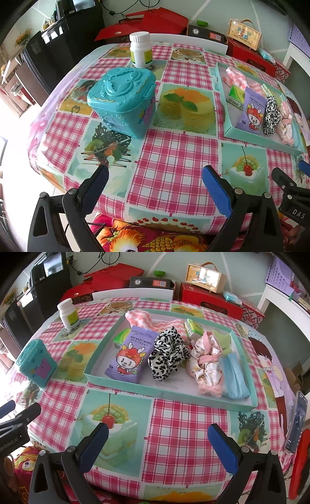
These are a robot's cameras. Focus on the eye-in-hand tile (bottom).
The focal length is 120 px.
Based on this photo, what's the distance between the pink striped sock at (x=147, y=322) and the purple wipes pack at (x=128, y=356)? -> ~9.5 centimetres
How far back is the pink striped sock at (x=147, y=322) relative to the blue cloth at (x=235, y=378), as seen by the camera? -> ~3.8 centimetres
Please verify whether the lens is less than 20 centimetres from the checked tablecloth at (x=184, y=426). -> Yes
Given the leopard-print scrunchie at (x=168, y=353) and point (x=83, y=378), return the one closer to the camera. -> The leopard-print scrunchie at (x=168, y=353)
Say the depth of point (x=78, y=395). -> ~17.5 centimetres
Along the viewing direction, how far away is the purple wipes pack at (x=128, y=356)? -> ~17.6 centimetres
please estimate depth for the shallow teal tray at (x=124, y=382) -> ~15.5 centimetres
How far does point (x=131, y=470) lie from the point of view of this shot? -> ~12.5 centimetres
